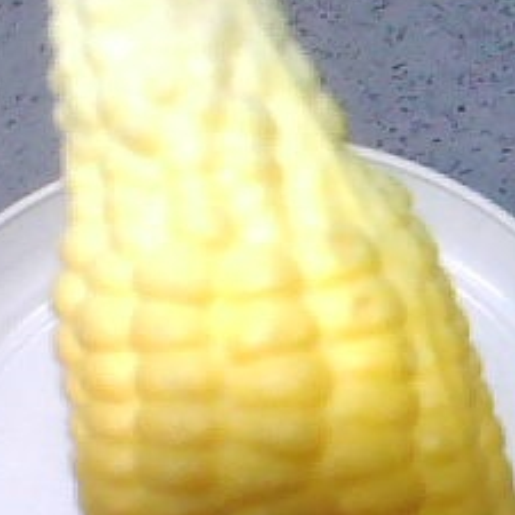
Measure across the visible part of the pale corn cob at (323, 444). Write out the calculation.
Actual size ≈ 3.8 cm
Edge pixels: (78, 484), (496, 416)
Apparent size = sqrt((496 - 78)^2 + (484 - 416)^2) = 423 px
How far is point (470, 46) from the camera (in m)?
0.329
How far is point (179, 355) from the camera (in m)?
0.092
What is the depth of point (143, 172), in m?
0.093
